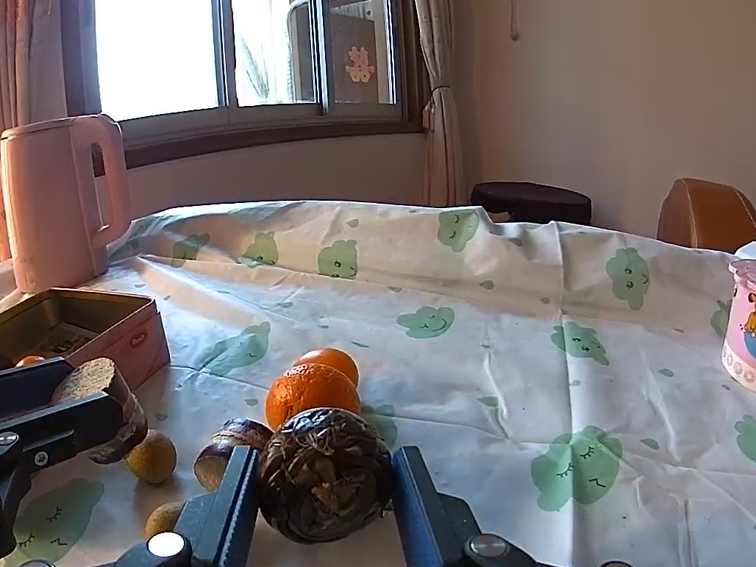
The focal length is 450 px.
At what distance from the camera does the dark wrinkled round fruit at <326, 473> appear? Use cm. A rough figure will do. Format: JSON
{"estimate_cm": 10}

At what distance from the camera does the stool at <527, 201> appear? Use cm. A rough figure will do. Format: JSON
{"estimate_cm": 178}

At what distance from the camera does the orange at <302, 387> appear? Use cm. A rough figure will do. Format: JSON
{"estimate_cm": 21}

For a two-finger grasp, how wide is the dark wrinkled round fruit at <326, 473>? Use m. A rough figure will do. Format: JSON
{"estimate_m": 0.03}

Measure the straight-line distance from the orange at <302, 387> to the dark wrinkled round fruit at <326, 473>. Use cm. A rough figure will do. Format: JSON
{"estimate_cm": 11}

